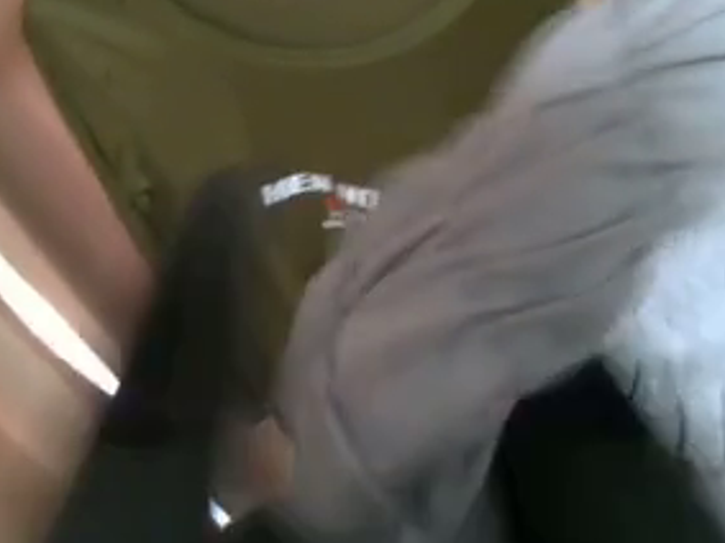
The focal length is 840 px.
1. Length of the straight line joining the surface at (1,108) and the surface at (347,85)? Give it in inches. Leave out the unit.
12.4
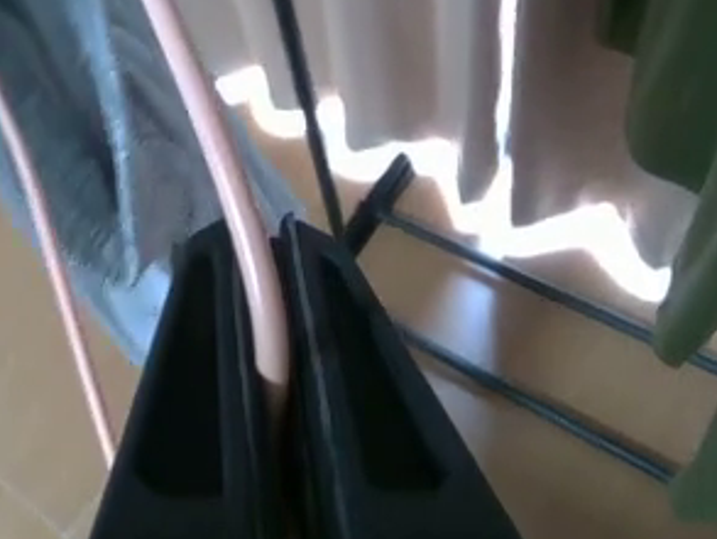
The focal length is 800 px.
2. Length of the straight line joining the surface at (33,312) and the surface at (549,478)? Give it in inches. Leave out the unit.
33.2
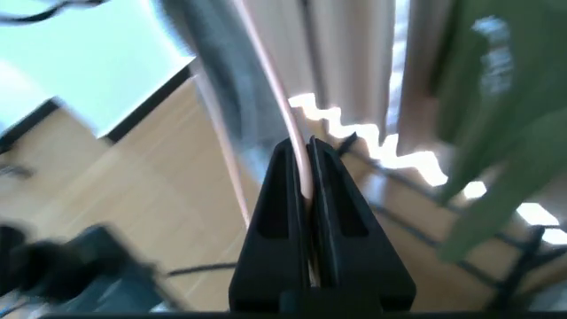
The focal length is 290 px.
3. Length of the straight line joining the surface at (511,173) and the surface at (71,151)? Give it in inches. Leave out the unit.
86.5
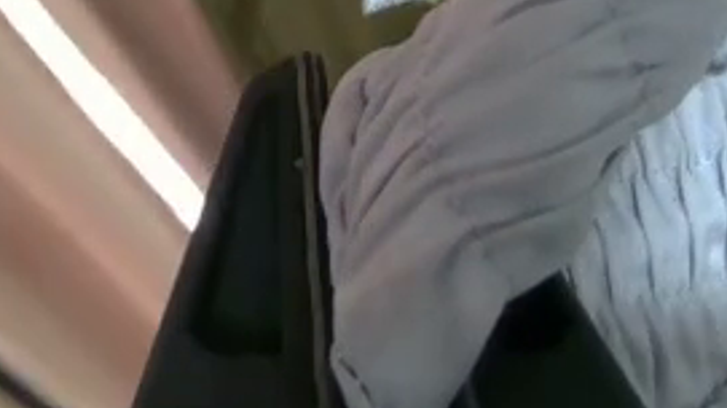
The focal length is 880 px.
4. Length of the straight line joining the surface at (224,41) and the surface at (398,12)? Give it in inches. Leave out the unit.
7.8
